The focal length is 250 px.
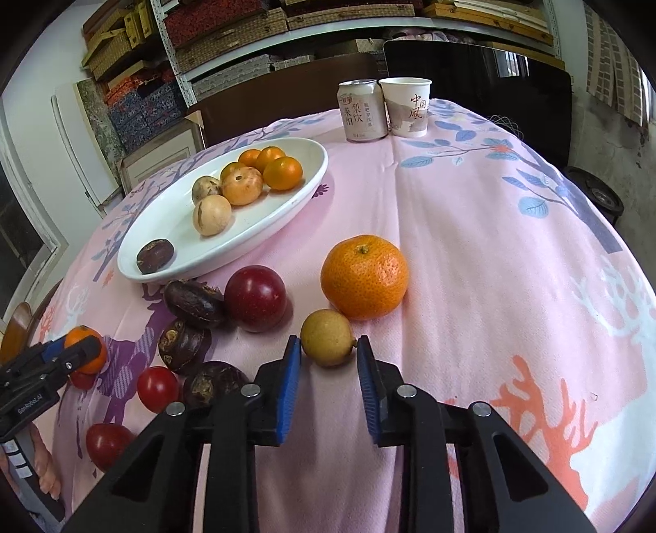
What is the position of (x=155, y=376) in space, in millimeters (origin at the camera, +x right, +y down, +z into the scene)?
(-104, 57, 116)

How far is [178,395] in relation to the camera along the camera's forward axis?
0.396ft

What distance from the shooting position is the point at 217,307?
0.455 feet

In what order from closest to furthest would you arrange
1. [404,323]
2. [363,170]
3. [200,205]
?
[404,323] < [200,205] < [363,170]

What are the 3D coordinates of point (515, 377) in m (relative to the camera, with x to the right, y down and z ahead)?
(0.092, 0.048, 0.093)

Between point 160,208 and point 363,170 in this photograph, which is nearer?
point 363,170

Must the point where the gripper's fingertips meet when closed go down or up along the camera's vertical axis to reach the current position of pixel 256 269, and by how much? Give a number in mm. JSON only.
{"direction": "up", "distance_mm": 43}

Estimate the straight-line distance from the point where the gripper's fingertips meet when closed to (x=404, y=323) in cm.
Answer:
4.2

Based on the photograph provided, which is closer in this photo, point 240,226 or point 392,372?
point 392,372

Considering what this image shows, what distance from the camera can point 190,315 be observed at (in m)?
0.130

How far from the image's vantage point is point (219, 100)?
86.3cm

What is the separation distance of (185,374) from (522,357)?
7.74 inches

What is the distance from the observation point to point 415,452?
4.8 cm

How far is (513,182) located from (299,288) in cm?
21.3

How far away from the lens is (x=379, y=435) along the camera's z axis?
2.42 inches

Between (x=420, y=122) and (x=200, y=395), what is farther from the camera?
(x=420, y=122)

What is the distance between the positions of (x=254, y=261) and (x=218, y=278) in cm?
3.3

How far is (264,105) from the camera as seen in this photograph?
89.2 centimetres

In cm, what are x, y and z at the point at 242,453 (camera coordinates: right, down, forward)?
(-2.1, 4.2, 4.8)

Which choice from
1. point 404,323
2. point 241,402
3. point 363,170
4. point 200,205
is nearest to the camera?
point 241,402

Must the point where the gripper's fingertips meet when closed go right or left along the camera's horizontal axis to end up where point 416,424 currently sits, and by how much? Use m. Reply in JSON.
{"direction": "right", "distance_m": 0.023}

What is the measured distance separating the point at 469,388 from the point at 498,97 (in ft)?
3.934

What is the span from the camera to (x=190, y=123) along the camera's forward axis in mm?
886

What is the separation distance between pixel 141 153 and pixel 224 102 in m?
0.573

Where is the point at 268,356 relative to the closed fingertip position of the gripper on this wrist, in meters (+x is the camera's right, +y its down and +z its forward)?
(-0.037, 0.008, 0.010)

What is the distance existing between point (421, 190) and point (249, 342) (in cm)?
18.3

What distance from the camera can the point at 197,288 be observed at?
0.453 ft
